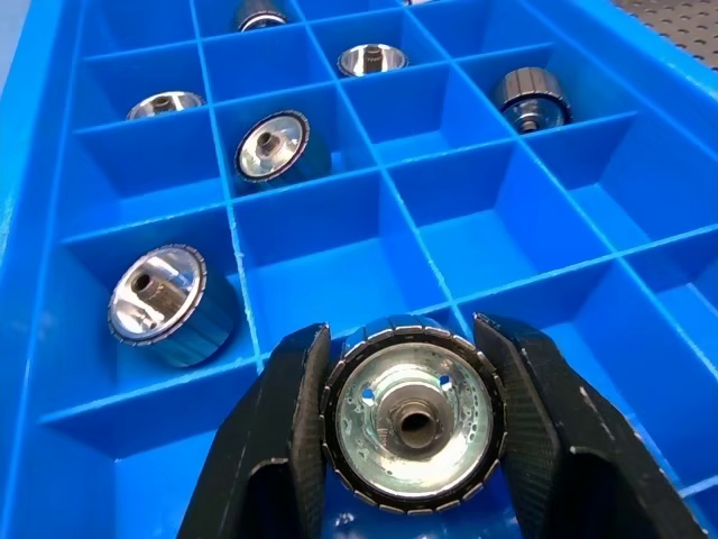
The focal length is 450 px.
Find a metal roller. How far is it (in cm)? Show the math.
Pixel: (173, 308)
Endpoints: (130, 268), (216, 351)
Apparent size = √((216 − 130)² + (351 − 268)²) = 120 px
Physical size ≈ 3.6 cm
Depth = focal length × physical size ÷ apparent size = 450 × 3.6 ÷ 120 = 13.5 cm
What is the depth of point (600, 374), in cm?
13.6
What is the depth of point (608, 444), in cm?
6.4
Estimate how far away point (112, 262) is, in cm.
13.9
